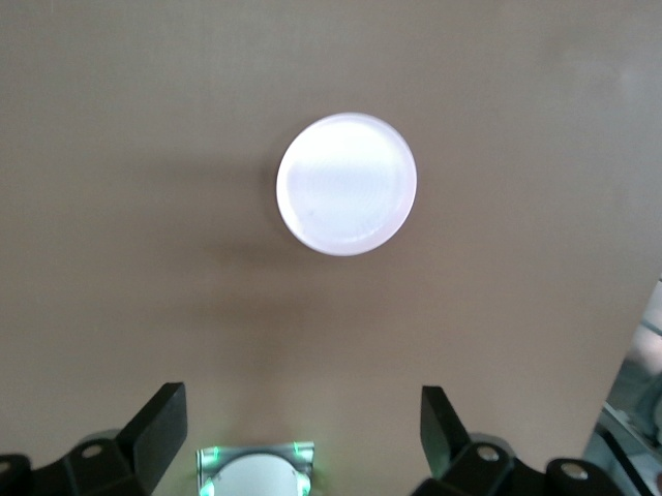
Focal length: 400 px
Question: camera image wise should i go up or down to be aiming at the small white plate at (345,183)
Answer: up

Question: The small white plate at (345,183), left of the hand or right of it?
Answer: right

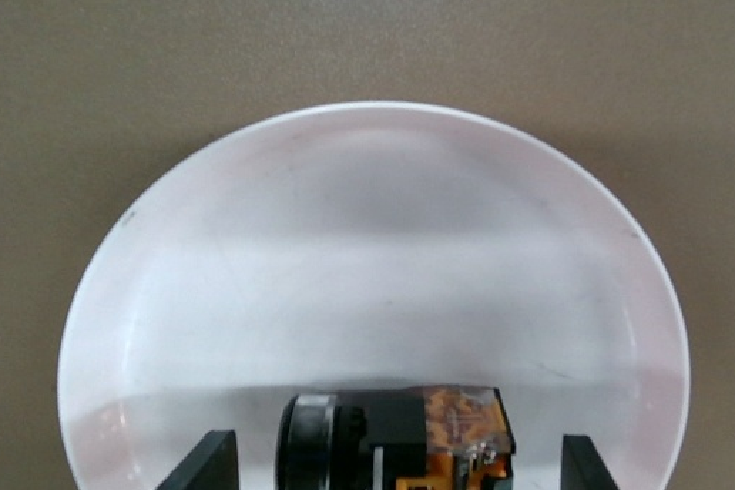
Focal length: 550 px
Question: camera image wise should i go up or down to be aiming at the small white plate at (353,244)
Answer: up

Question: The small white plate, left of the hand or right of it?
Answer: left

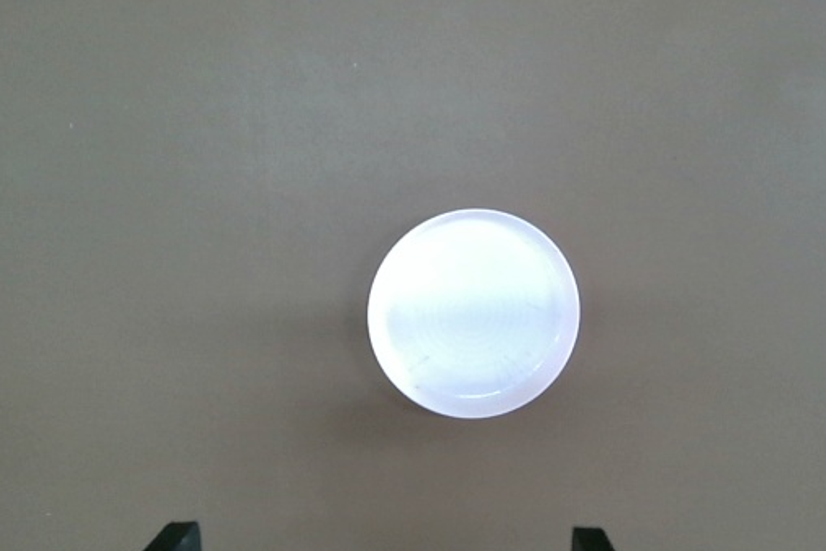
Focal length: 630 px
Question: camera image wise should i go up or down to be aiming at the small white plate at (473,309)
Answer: up

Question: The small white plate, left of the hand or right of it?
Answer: right

